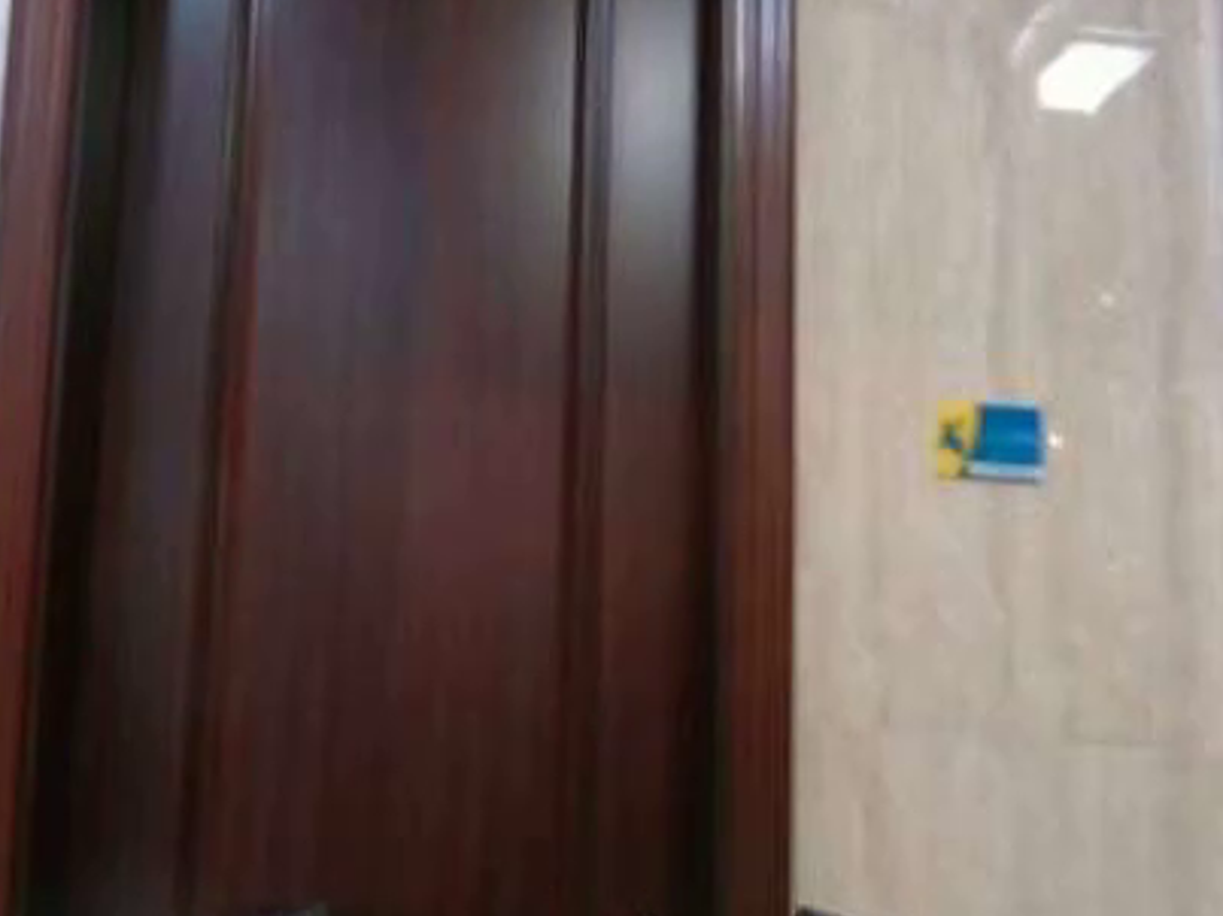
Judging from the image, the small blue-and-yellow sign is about 114 millimeters long.
